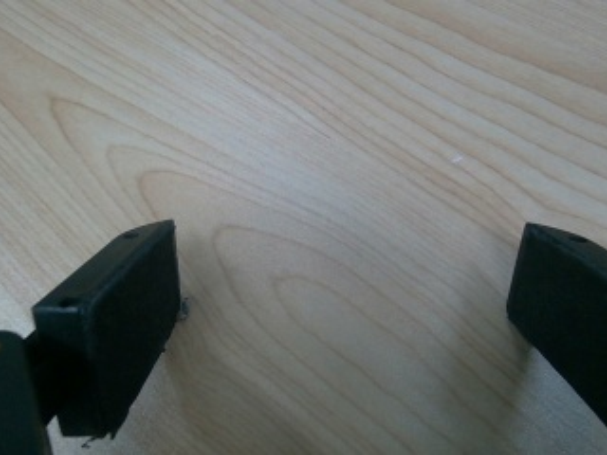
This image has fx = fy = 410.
Is point (x=243, y=215) or point (x=486, y=402) the nearer one?
point (x=486, y=402)
Is point (x=167, y=414) or point (x=126, y=203) the nearer one?
point (x=167, y=414)
Estimate the camera's range to point (x=183, y=245). (in inches) Leave out the unit.
4.3
Estimate the camera's range to point (x=249, y=302). (in inches) Leave out the unit.
4.0
Tell me how far it is between point (x=249, y=302) and point (x=126, y=203). (in inches) Leave out the unit.
1.8
What distance separates point (x=469, y=298) from the camera? (in inches) Leave out the unit.
4.0
Estimate how far point (x=486, y=402) lies from point (x=167, y=414) in the physical scene. (in inches) Leave out the unit.
2.8
